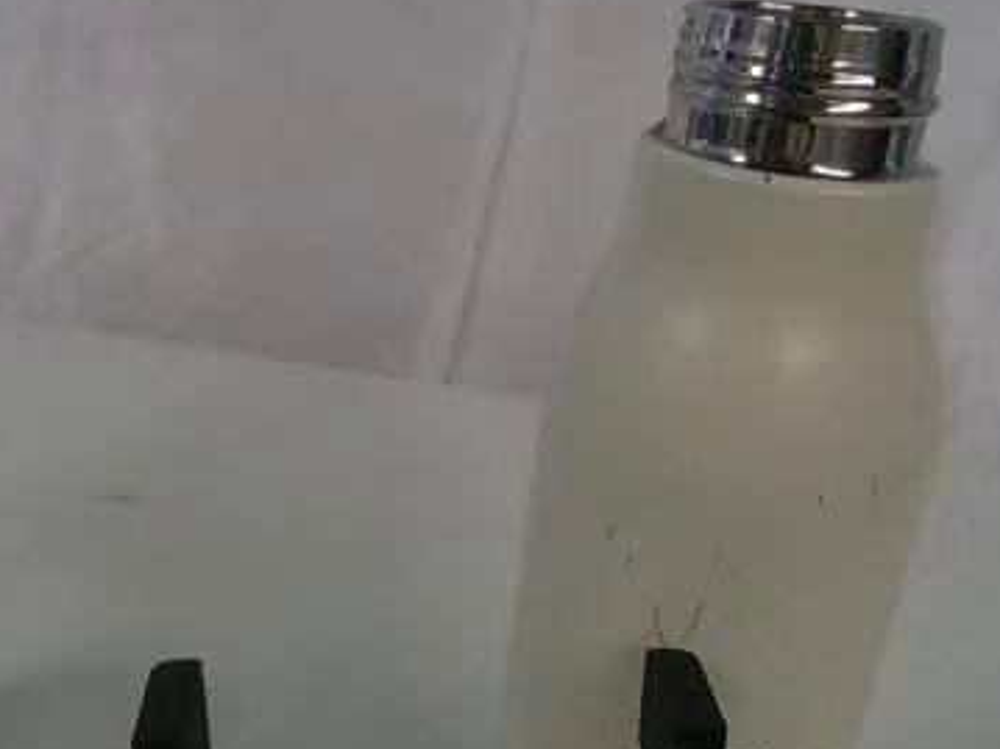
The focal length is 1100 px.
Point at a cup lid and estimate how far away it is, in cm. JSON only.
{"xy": [806, 93], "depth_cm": 15.3}
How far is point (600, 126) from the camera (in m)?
0.58
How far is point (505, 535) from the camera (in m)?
0.46
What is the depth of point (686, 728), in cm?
15.5
